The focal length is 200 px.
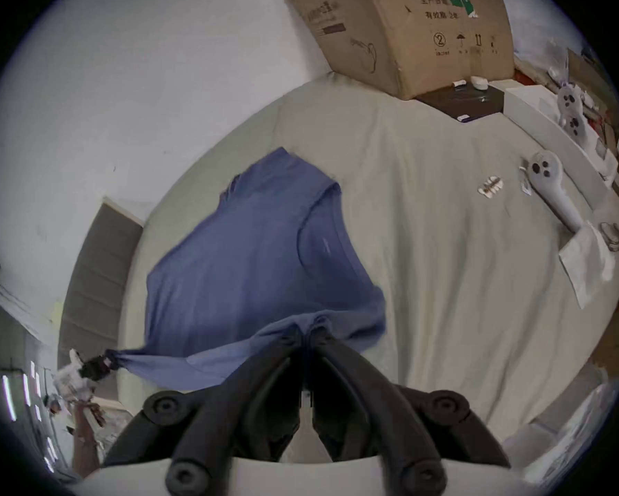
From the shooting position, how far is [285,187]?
0.370 m

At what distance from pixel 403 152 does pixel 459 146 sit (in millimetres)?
104

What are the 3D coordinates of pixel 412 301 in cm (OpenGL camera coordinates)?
(11.3, -5.8, -19.2)

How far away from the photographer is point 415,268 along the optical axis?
20.6 centimetres

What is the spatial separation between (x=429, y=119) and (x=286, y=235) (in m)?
0.366

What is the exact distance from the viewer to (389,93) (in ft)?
1.275

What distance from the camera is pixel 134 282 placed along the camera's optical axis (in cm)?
68.9

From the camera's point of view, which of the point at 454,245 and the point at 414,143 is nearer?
the point at 454,245

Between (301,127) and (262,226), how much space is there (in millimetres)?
324

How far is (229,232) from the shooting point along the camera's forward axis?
39.7 centimetres

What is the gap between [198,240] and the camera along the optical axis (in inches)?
17.84

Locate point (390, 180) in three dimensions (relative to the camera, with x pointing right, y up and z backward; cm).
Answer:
(12.5, 10.2, -27.2)

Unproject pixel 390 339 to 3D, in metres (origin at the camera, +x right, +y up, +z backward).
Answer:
(0.087, -0.098, -0.186)

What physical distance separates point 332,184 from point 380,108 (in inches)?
10.37

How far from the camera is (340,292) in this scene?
9.26 inches

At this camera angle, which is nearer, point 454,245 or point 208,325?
point 454,245

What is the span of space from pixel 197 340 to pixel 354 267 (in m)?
0.334

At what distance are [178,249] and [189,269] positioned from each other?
0.119 m

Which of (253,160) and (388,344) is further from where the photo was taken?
(253,160)

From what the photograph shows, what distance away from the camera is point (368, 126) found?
356 millimetres

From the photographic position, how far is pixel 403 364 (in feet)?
0.544

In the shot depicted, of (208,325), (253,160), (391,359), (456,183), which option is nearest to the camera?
(391,359)

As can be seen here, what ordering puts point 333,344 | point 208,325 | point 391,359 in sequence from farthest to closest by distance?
1. point 208,325
2. point 391,359
3. point 333,344
